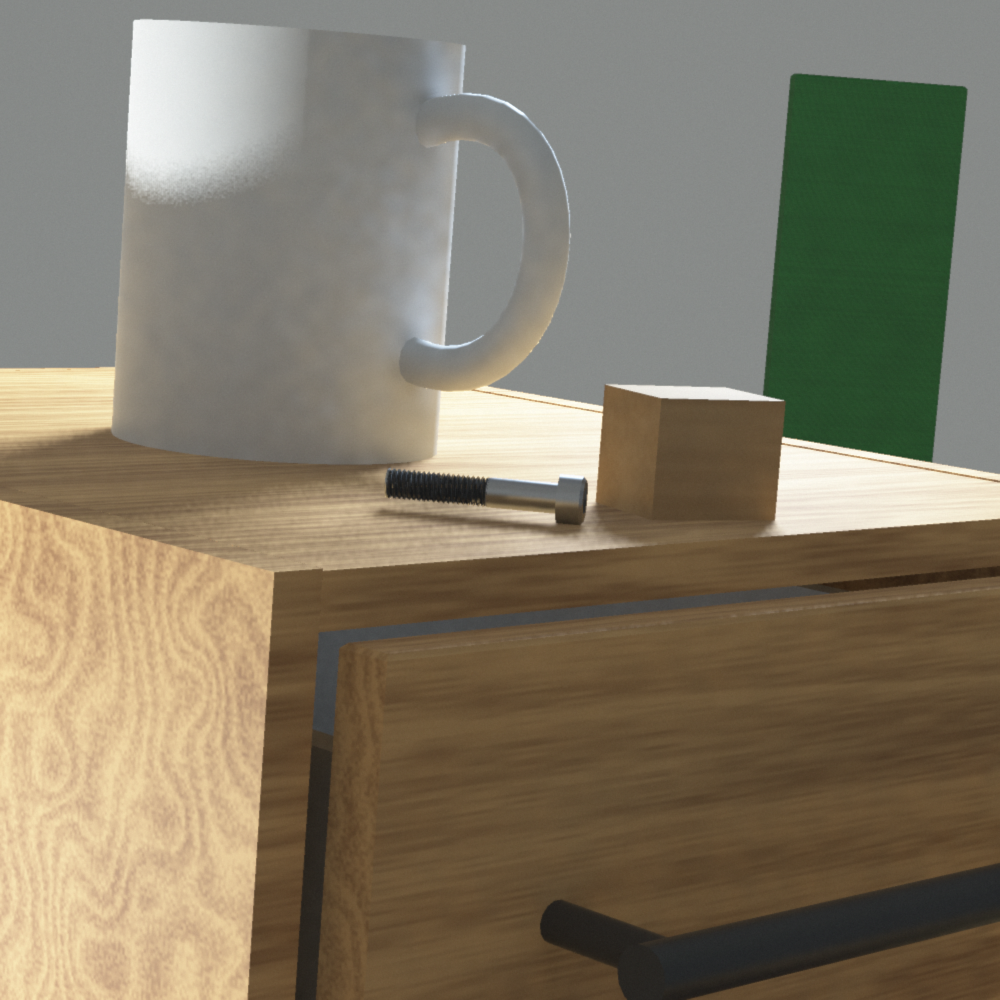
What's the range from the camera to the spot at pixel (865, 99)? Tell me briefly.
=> It's about 3933 mm away.
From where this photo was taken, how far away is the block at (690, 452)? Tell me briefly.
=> 537 mm.
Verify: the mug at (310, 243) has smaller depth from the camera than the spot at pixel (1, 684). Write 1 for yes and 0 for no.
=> 0
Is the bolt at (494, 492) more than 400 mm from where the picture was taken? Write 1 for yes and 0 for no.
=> 1
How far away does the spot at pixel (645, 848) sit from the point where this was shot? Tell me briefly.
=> Approximately 495 mm.
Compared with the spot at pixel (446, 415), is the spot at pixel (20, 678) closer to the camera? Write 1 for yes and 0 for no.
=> 1
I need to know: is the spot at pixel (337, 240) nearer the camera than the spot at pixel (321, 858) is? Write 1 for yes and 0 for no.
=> 0
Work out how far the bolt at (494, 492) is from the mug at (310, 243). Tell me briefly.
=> 86 mm
